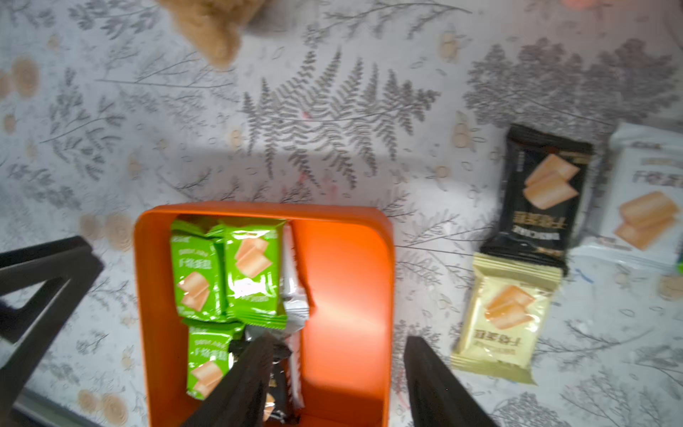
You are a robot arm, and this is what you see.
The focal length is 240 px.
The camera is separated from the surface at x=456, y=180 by 0.177 meters.
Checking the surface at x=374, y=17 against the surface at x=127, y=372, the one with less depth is the surface at x=374, y=17.
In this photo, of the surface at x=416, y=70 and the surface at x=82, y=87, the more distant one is the surface at x=82, y=87.
